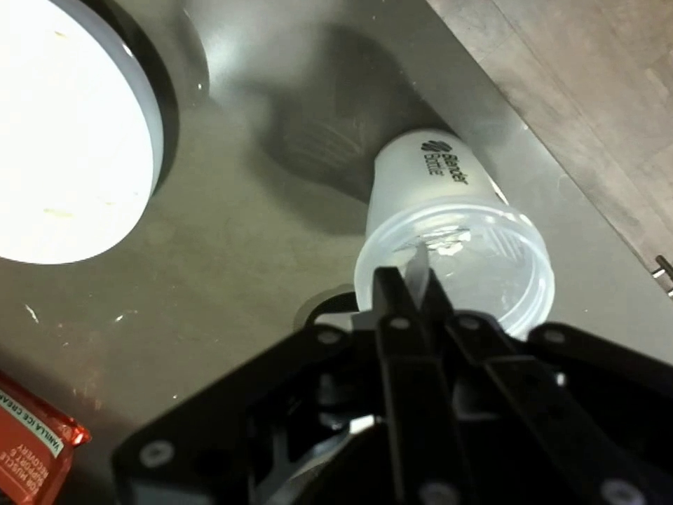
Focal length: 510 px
Need the closer of the point at (366, 144) and the point at (320, 414) to the camera. Answer in JSON.
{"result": "point at (320, 414)"}

Tell me how far into the scene the point at (540, 54) sits, measured from the camera. [m] Answer in JSON.
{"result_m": 1.142}

Depth of the point at (216, 142) from the viewer in m? Answer in JSON.
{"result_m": 0.339}

Which is the closer of the two, the point at (321, 59) or the point at (413, 288)? Answer in JSON.
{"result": "point at (413, 288)"}

